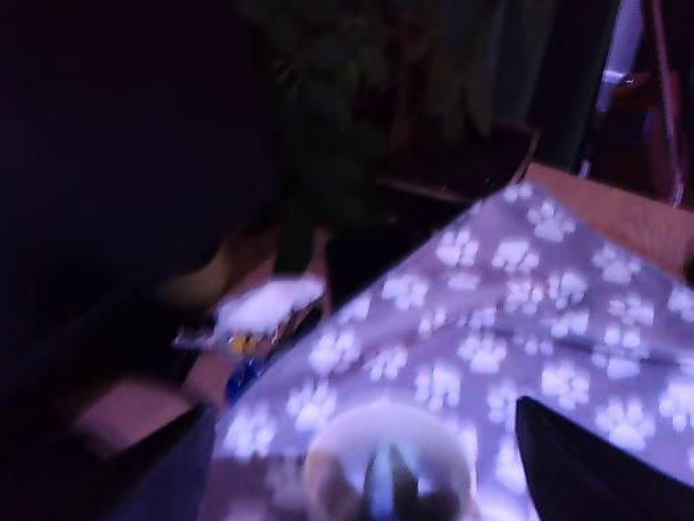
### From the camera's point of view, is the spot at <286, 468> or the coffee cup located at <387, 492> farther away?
the spot at <286, 468>

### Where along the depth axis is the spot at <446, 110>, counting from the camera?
~0.470 metres

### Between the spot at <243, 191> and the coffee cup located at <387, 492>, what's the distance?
~0.194 metres

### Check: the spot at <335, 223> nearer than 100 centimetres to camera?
yes

